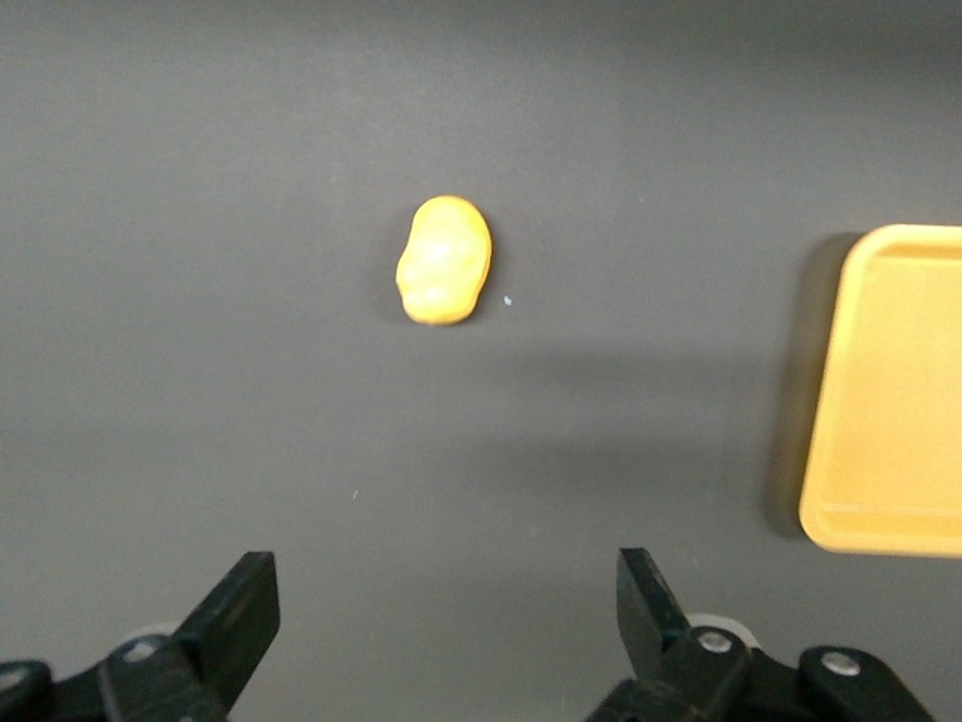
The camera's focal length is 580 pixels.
Relative to where the hand is now, is the potato left or right? left
The potato: how far in front of the fingers, along the direction the hand points? No need to be exact. 10 inches
